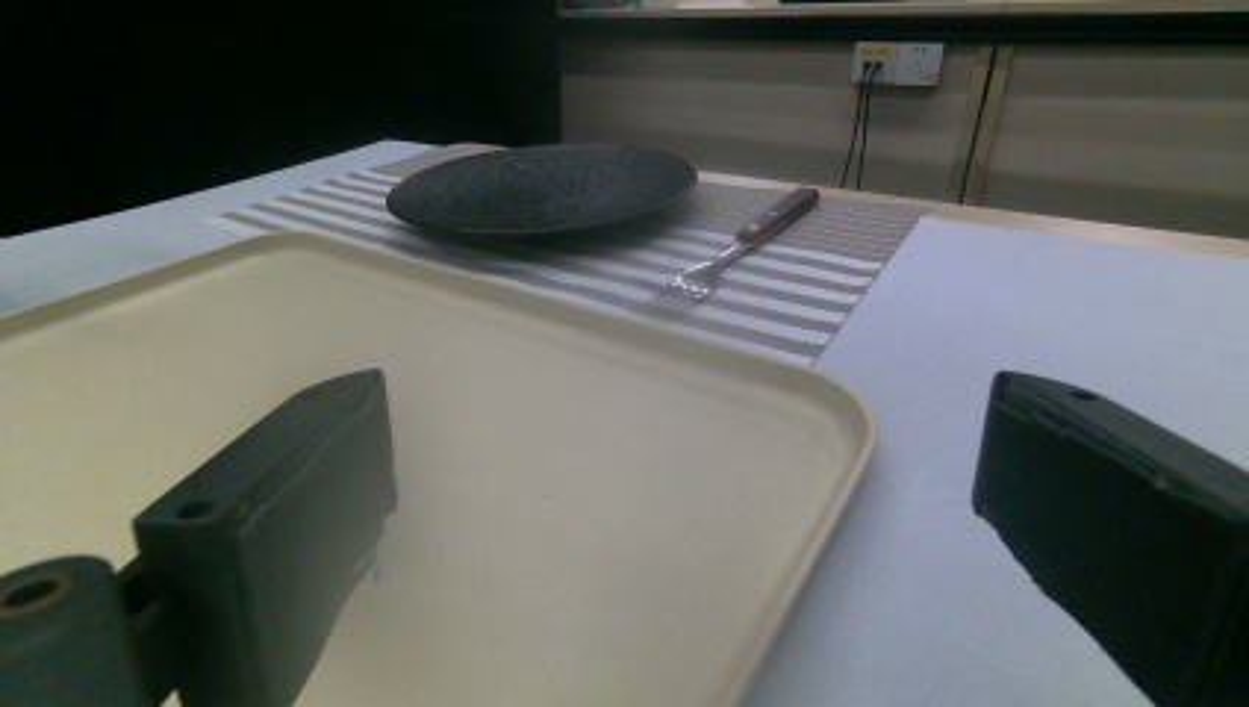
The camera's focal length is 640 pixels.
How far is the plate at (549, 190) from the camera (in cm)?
43.5
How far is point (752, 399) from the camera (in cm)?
23.7
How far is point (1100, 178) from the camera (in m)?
1.257
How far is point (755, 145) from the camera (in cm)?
153.5
